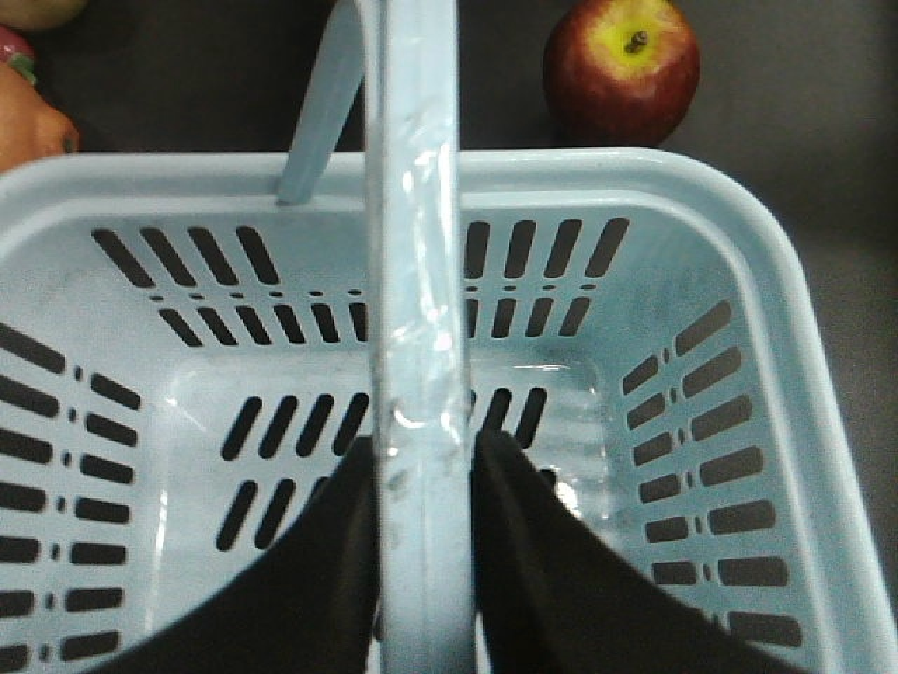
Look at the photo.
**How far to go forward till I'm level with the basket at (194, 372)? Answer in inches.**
8.2

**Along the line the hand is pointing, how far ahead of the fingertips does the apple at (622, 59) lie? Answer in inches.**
9.5

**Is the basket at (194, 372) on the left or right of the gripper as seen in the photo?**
left

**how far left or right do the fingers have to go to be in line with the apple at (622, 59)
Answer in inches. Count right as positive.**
3.6

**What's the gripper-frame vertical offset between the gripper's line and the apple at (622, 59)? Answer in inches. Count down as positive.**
-2.4

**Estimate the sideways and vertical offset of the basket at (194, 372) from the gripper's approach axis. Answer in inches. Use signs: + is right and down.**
[-4.5, 3.3]

